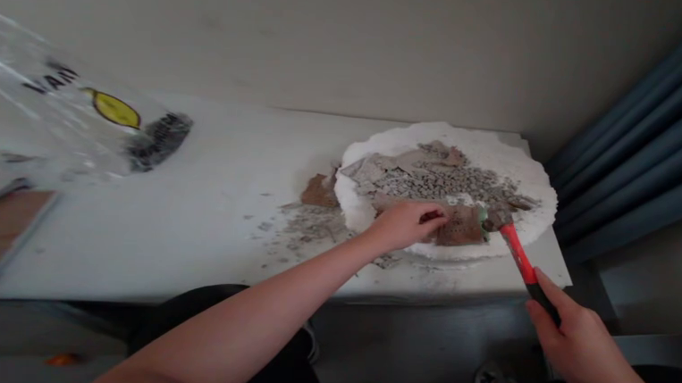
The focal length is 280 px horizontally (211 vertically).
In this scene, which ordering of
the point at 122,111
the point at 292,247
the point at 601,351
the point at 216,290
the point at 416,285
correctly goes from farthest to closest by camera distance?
the point at 122,111
the point at 292,247
the point at 416,285
the point at 216,290
the point at 601,351

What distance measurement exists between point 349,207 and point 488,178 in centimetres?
27.8

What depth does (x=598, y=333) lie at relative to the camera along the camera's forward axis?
0.603ft

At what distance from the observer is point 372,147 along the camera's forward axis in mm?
603

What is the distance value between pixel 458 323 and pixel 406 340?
0.155m

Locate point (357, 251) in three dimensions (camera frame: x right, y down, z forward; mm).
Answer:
(17, 95, 350)

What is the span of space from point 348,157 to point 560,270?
52.0 centimetres

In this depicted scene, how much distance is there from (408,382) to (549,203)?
2.300 ft

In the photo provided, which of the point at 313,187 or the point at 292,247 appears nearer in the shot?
the point at 292,247

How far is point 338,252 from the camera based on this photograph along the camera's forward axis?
0.350 m

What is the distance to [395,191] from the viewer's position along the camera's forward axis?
509 mm

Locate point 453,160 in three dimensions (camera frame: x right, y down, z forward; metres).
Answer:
(0.217, -0.087, 0.541)

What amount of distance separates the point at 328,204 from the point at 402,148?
0.218 meters

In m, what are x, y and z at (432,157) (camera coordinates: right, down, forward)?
(0.175, -0.095, 0.553)

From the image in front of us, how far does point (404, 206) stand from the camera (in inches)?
14.53

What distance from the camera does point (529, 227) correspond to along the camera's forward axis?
0.424m

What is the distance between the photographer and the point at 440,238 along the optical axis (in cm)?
42.8

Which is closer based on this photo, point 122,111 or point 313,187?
point 313,187

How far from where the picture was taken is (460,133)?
2.075ft

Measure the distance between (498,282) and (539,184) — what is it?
0.926 feet

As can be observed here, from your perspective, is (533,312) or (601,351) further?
(533,312)

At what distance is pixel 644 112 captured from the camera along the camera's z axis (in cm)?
43.5

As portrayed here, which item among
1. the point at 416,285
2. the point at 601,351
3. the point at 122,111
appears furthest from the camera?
the point at 122,111
